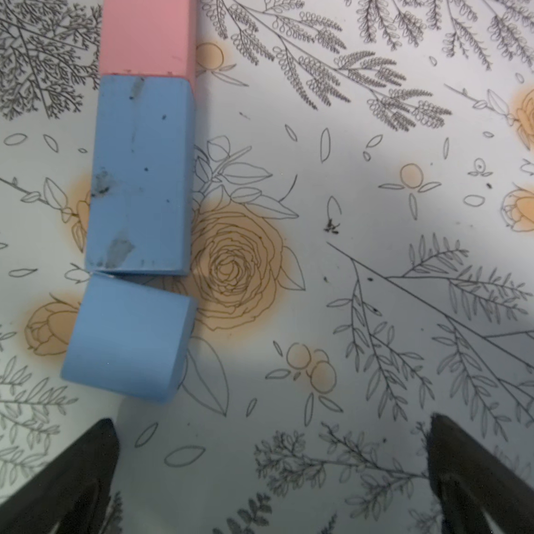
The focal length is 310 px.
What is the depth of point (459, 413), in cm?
11.2
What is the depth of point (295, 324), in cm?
11.3
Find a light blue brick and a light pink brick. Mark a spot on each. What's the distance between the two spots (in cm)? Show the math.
Light blue brick: pixel (139, 172), depth: about 10.2 cm
Light pink brick: pixel (147, 23), depth: about 11.1 cm
Gap in the image plane: about 5.2 cm
Depth gap = 11.1 - 10.2 = 0.9 cm
Straight-line distance = sqrt(gap in the image plane^2 + depth gap^2) = sqrt(5.2^2 + 0.9^2) = 5.3 cm
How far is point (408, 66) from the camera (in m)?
0.134
